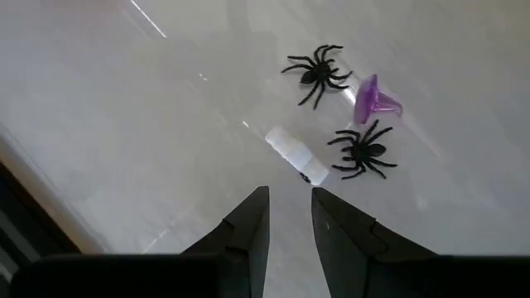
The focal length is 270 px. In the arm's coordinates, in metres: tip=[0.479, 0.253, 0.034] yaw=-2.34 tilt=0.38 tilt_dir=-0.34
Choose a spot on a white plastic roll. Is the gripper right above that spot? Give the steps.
White plastic roll: pixel (296, 155)
Spot straight below the gripper: (296, 188)
Offset right in the picture: about 0.000 m
Offset up in the picture: about 0.017 m
Picture right, in the arm's axes = (cos(yaw), sin(yaw)) = (cos(-2.34), sin(-2.34)) = (-0.696, -0.718)
Picture up, in the arm's axes = (-sin(yaw), cos(yaw)) = (0.718, -0.696)
Move = offset right * picture right + offset up * picture up = 0.000 * (-0.696, -0.718) + 0.017 * (0.718, -0.696) = (0.012, -0.012) m
Goal = tip + move = (0.479, 0.253) + (0.012, -0.012) = (0.491, 0.241) m
Length of the move = sqrt(0.012^2 + (-0.012)^2) = 0.017 m
Lined up (within 0.02 m)? 0.017 < 0.02, so yes
